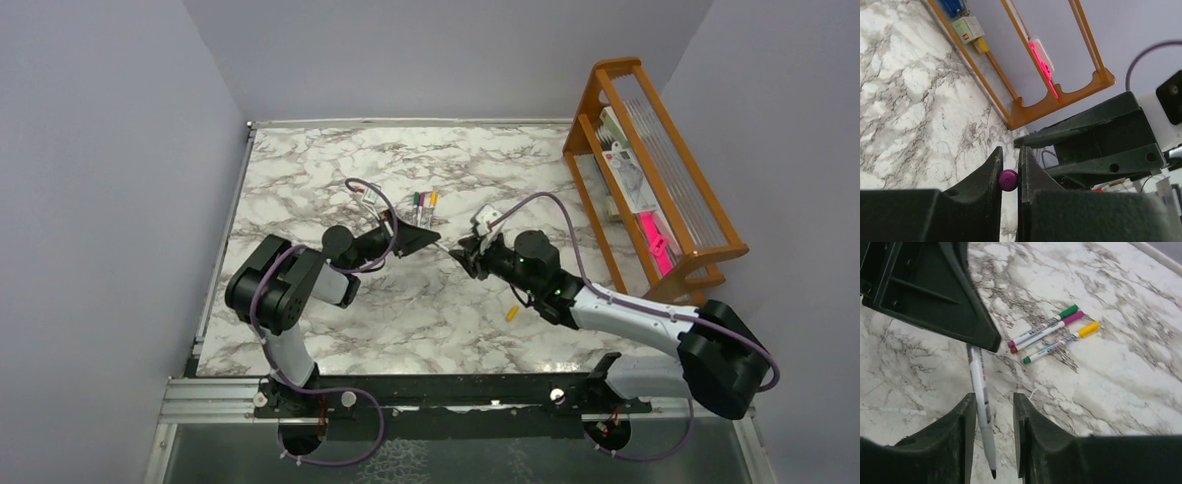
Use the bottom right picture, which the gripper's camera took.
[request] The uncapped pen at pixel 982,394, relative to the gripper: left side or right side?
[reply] left
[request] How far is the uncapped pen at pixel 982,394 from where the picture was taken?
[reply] 0.162 meters
